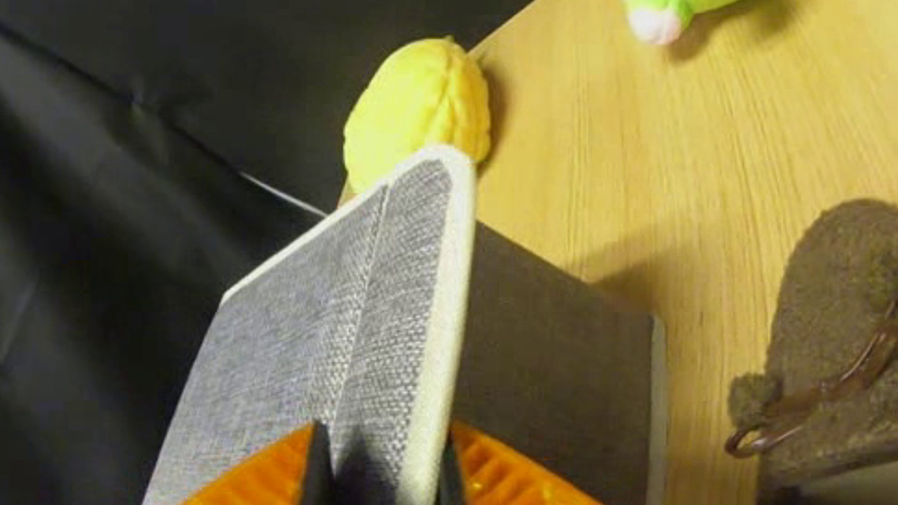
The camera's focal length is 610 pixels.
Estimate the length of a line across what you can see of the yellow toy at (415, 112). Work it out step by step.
Actual size ≈ 14.3 cm
Opposite edges: (344, 134), (491, 89)
Size in the image = √((491 − 344)² + (134 − 89)²) = 154 px
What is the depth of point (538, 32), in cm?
59.2
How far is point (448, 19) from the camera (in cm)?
80.6
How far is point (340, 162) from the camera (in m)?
1.113
